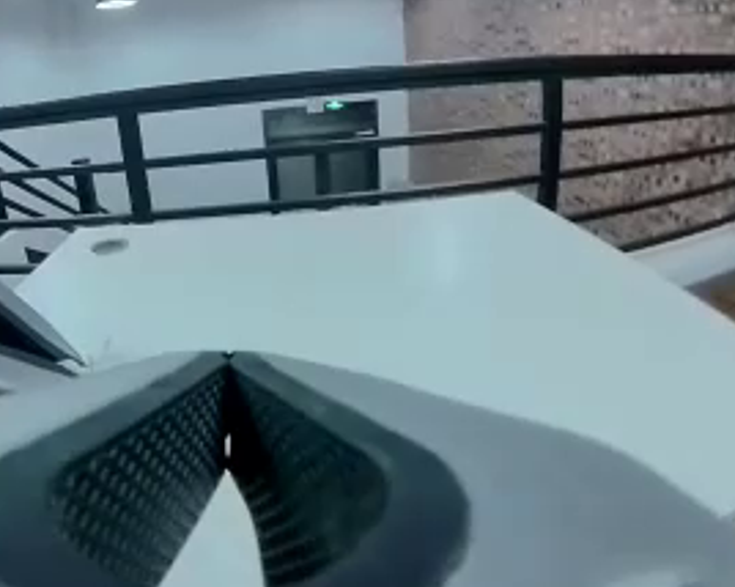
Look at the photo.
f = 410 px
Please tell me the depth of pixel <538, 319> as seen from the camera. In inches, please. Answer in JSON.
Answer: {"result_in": 18}
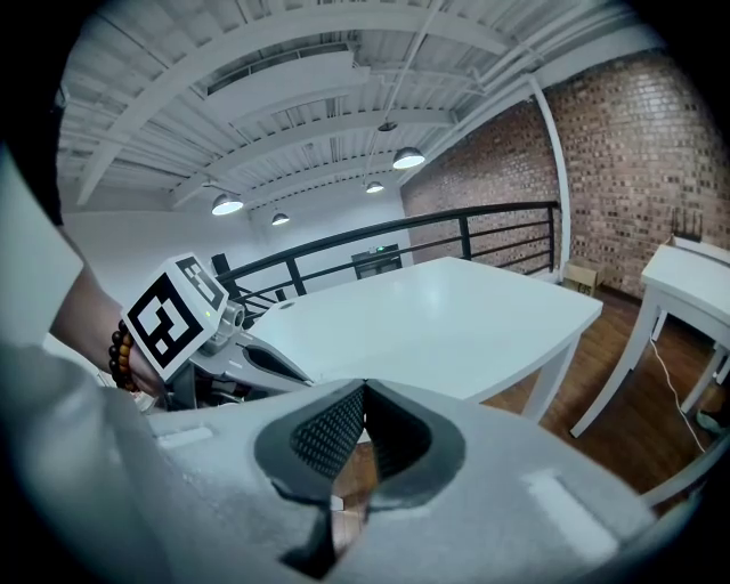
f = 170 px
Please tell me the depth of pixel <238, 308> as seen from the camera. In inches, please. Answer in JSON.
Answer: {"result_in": 6}
